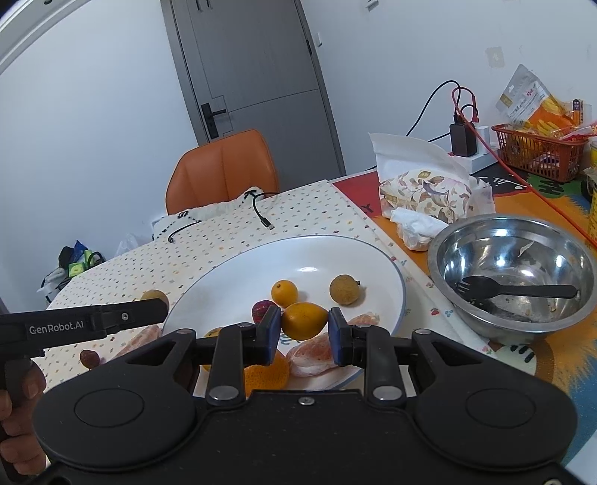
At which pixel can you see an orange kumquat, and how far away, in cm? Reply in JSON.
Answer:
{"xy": [304, 320], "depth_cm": 12.7}

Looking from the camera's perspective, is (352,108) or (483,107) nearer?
(483,107)

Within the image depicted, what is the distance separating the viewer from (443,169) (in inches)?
11.44

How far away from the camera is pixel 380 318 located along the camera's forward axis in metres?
0.192

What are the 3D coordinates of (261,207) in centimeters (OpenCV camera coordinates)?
(-9.6, -8.2, 57.9)

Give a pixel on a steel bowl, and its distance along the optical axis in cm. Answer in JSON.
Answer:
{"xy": [514, 238], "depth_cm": 20.2}

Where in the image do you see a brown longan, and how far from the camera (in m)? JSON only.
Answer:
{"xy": [343, 289], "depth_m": 0.232}

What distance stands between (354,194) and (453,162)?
9.96 inches

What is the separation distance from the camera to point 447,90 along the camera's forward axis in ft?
2.263

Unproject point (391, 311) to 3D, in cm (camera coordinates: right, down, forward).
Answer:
(5.9, 4.5, 18.4)

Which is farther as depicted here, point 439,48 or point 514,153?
point 439,48

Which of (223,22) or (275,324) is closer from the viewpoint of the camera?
(275,324)

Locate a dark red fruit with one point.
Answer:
[260,309]

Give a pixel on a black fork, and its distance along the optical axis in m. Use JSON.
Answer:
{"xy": [514, 291], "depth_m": 0.179}

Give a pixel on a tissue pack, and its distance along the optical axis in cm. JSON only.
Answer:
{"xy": [425, 194], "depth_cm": 30.5}

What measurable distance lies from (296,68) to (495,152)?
1.494m

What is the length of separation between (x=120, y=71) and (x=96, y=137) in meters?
0.473

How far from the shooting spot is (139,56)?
1239 mm

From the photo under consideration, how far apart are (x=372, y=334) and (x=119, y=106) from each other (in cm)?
199.2

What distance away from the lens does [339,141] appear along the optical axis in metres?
1.772

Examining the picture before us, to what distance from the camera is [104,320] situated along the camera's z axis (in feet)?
0.369

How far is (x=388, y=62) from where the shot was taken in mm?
907

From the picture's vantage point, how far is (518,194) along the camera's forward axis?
0.351 metres
